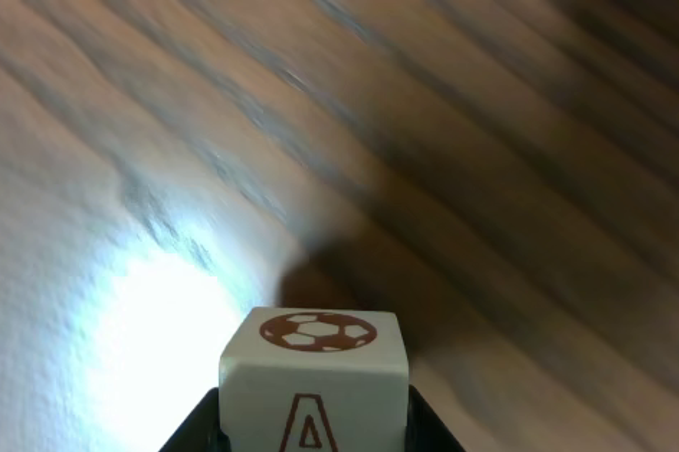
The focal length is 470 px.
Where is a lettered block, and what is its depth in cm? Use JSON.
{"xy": [314, 362], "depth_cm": 7.8}
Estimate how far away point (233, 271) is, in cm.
11.2
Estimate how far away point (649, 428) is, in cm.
11.4
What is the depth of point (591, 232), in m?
0.103
